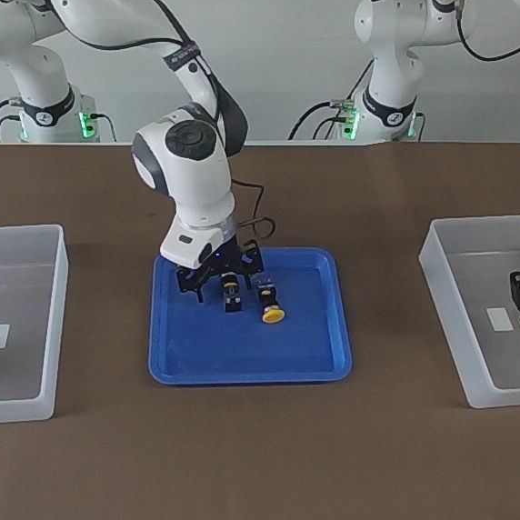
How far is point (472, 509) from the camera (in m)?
0.812
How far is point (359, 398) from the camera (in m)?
0.909
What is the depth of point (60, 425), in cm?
87.5
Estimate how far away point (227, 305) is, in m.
0.987
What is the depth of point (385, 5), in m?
1.109
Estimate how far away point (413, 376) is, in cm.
93.4
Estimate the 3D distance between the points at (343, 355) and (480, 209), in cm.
46.7
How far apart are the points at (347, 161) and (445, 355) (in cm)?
47.9
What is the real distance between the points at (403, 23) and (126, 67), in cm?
98.1
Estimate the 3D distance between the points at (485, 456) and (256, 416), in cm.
35.6
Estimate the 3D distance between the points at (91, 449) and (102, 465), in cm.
3.1
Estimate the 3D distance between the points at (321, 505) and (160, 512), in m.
0.233
